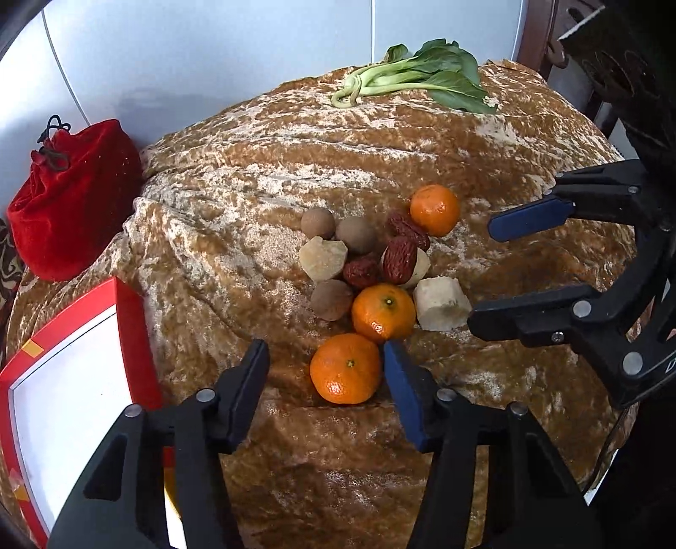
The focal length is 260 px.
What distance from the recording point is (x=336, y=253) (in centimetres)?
14.6

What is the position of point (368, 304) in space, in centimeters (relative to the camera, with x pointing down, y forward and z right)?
(1.3, 12.7, 2.1)

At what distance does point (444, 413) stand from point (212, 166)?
23.4 cm

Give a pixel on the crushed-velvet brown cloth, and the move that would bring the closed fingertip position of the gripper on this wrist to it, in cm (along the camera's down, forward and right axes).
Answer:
[262,178], offset (-11.0, 5.4, -4.7)

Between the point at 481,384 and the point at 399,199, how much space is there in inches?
5.22

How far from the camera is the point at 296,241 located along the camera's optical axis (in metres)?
0.16

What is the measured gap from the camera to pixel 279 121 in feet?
0.72

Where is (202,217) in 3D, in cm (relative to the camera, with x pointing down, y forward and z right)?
(-4.3, 17.1, -8.9)

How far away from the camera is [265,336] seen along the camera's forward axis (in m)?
0.14

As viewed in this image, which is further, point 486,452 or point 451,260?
point 451,260

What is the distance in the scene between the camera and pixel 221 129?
0.23 m

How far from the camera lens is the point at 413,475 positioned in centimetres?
9.0

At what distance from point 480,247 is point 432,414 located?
0.417 feet

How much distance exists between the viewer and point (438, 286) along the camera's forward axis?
0.411 ft

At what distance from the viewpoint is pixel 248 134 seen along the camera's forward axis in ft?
0.72

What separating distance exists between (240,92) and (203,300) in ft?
0.90

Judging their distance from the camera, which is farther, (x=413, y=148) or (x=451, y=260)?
(x=413, y=148)

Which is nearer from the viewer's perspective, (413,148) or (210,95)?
(413,148)
